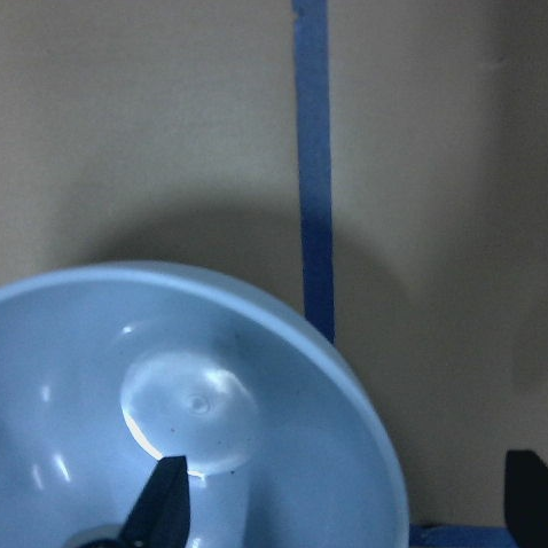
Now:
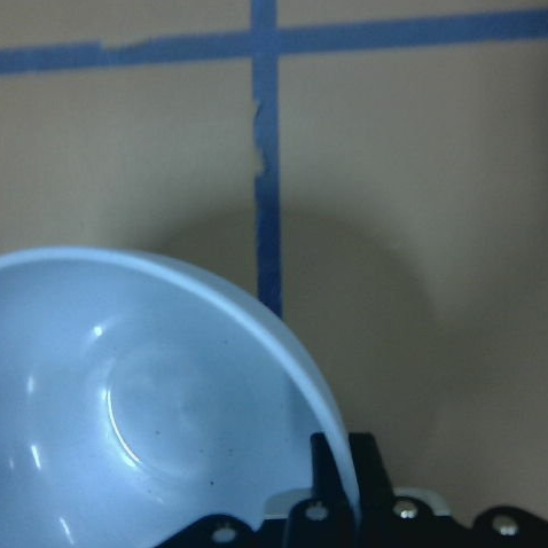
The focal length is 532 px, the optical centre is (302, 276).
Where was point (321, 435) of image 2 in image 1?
on the gripper
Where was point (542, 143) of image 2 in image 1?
out of view
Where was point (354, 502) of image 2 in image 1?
on the gripper
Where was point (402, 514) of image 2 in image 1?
on the gripper
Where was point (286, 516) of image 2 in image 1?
on the gripper
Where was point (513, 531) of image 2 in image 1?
on the gripper
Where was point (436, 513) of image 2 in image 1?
on the gripper
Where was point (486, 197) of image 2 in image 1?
out of view
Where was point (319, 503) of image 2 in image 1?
on the gripper
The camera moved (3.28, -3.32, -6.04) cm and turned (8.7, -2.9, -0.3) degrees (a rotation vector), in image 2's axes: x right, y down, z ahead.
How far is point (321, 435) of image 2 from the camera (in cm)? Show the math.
Match in image 1: it moves with the camera, so can't triangulate
Depth by eye ≈ 15.4 cm
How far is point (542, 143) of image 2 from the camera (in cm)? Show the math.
Match in image 1: out of view, so can't triangulate
Depth by eye ≈ 19.7 cm
